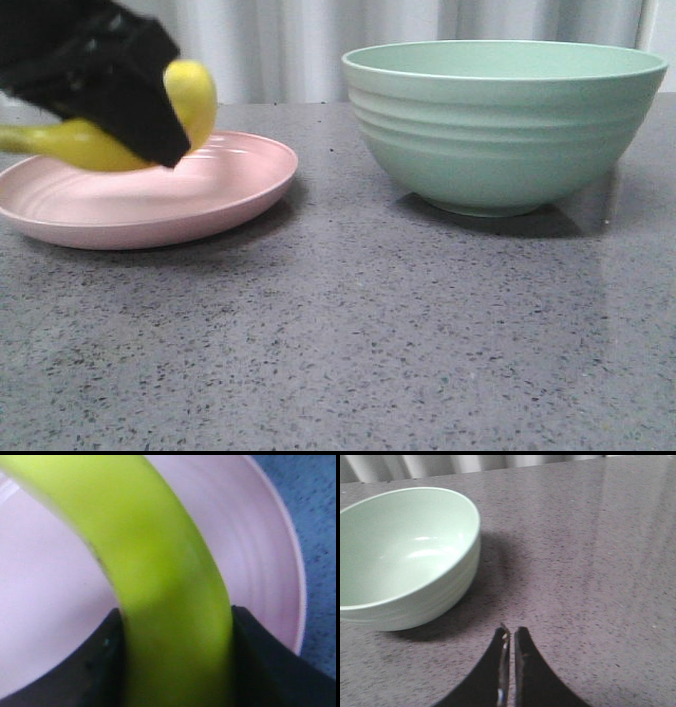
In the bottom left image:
Input: what depth is the point at [224, 499] at
(Unit: cm)
Output: 18.0 centimetres.
Input: what is distance between the point at [217, 522] and the plate at [258, 560]
(Unit: cm)
Output: 3.1 centimetres.
Input: The plate at [258, 560] closer than the banana at [136, 553]? True or false?
Output: False.
Input: Tell which is farther away: the point at [310, 569] or the point at [99, 491].
Output: The point at [310, 569].
Input: Which is nearer in depth, the point at [168, 550] or the point at [100, 689]?
Output: The point at [100, 689].
Input: Quick one: the point at [217, 522] nearer the lens than the point at [281, 690]? True or false?
Output: False.
Input: How far apart are the point at [99, 491] and the banana at [136, 553] in real space, point to point, in cm?
Output: 1.9 centimetres.
